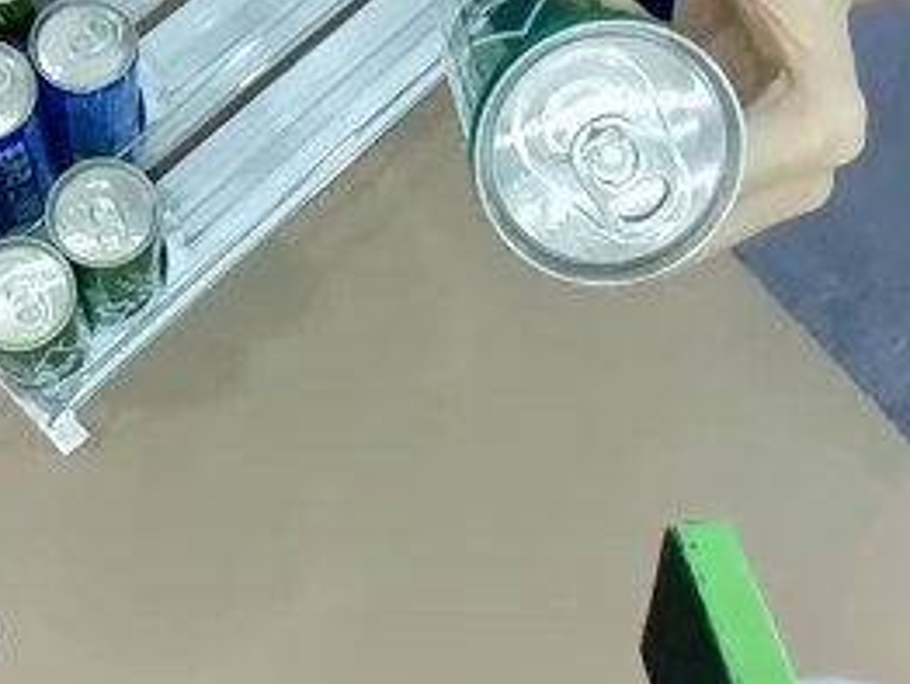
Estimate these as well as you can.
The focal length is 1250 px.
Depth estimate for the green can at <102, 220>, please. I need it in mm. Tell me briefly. From the viewpoint of this photo, the green can at <102, 220> is 558 millimetres away.
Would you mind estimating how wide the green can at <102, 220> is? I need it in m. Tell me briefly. Measured across, the green can at <102, 220> comes to 0.044 metres.
